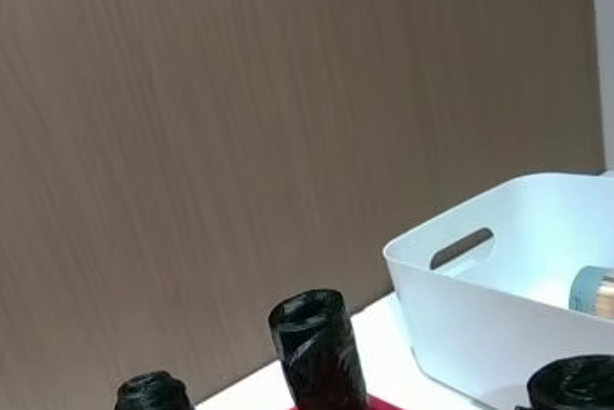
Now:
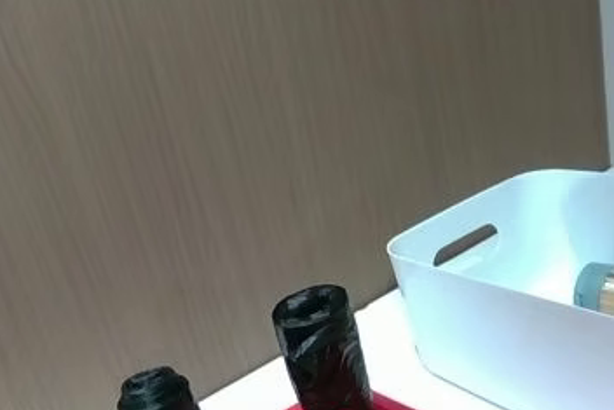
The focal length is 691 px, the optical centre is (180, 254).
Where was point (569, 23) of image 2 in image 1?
[565, 27]
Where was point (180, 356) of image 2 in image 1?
[178, 360]
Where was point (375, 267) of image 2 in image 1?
[372, 271]
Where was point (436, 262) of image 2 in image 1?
[433, 266]
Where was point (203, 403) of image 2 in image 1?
[200, 407]
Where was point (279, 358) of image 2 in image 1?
[276, 362]
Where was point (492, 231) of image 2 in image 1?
[488, 234]
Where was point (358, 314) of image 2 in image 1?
[354, 318]
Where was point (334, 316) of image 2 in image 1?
[330, 320]
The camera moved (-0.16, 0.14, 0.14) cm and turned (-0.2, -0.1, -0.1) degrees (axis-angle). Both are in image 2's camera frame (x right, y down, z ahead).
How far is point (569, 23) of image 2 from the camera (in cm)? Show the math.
In image 1: (565, 27)
Lens distortion: small
Without the rotation = (565, 27) rotated by (0.2, 0.1, 0.1) degrees = (567, 25)
Shift in x = 567 - 569 = -2 px, too small to triangulate
Depth by eye ~ 76.7 cm
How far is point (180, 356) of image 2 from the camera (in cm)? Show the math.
In image 1: (178, 360)
Lens distortion: small
Without the rotation = (178, 360) rotated by (0.2, 0.1, 0.1) degrees = (179, 358)
Shift in y = 358 - 356 = 2 px, too small to triangulate
Depth by eye ~ 62.3 cm
